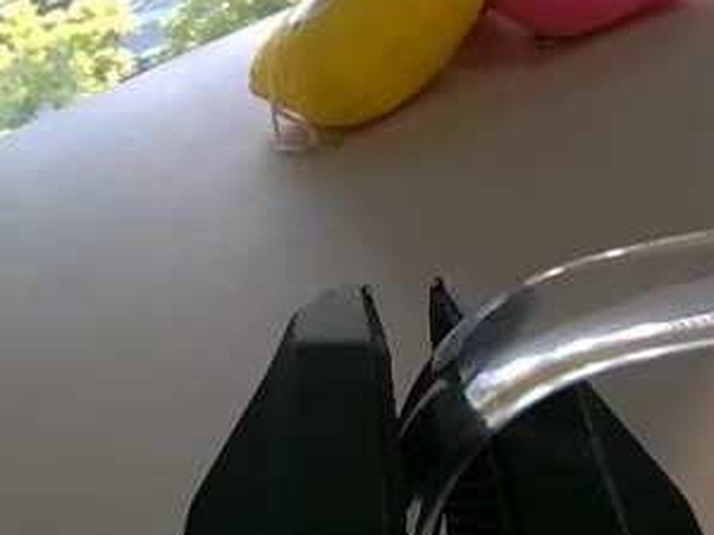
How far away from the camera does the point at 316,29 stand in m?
0.360

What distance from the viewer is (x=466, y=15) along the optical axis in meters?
0.368

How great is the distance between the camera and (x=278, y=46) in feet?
1.212

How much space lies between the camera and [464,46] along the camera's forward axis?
1.361 ft

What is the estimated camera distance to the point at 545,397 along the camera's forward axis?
0.075 m

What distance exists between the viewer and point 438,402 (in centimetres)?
7.5

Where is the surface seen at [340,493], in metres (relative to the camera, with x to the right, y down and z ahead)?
(-0.001, 0.016, 0.066)

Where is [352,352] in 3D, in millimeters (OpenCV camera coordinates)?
(0, 7, 78)

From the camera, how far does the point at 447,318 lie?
85 mm

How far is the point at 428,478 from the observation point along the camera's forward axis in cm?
7.4

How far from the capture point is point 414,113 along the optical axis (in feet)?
1.189
